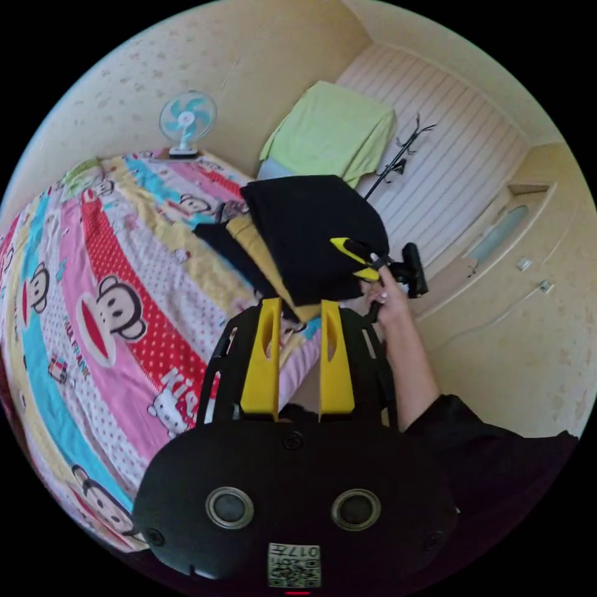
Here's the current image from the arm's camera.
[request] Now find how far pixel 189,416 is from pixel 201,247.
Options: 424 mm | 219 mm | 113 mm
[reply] 424 mm
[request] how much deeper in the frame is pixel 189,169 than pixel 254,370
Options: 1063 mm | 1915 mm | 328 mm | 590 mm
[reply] 590 mm
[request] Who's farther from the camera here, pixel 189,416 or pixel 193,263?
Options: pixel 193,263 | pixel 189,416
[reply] pixel 193,263
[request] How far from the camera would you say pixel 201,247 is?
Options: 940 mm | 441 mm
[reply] 441 mm
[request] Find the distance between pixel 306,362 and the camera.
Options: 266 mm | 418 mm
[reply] 418 mm
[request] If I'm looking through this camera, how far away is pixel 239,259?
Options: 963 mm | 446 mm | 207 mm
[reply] 446 mm
